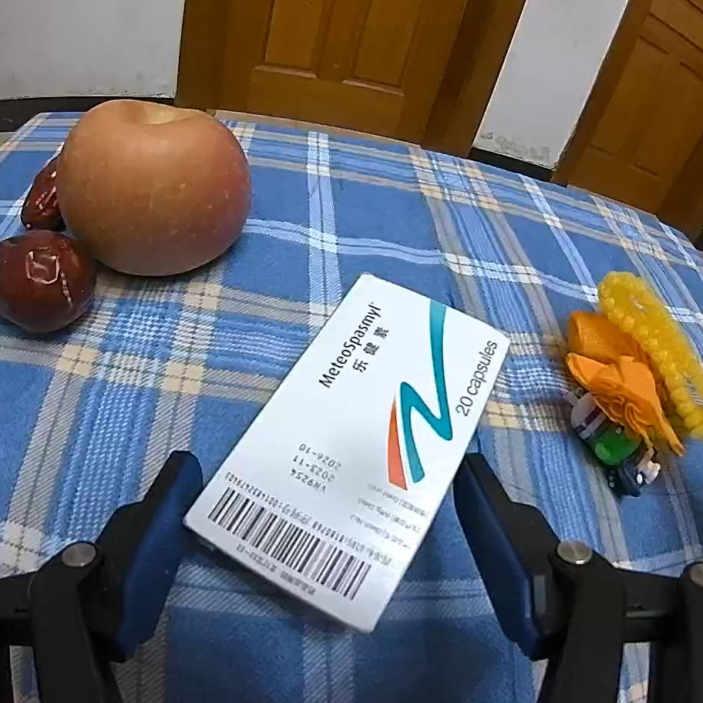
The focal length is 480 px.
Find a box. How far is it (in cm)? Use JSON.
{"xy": [327, 496], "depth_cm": 10.0}
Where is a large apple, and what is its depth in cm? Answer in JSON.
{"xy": [152, 183], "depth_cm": 14.0}
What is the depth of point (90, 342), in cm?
14.9
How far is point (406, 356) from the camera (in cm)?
12.2
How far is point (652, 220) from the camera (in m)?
0.33
